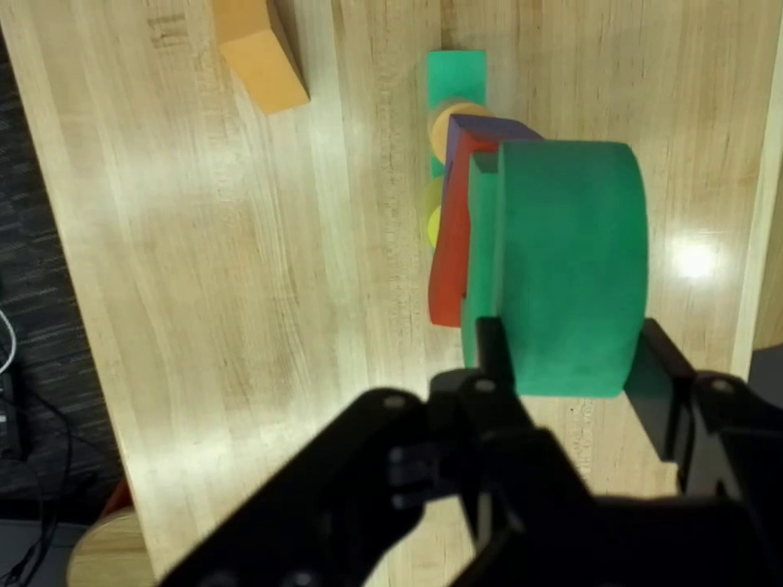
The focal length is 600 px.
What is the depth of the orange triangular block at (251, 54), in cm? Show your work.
Physical size ≈ 4.5 cm
Opposite edges: (227, 64), (287, 41)
Size in the image = sqrt((287 - 227)^2 + (64 - 41)^2) = 64 px
Distance from the camera = focal length * physical size / size in the image = 600 * 4.5 / 64 = 42.2 cm
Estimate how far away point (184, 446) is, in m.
0.57
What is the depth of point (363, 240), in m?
0.51
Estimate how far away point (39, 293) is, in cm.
143.5
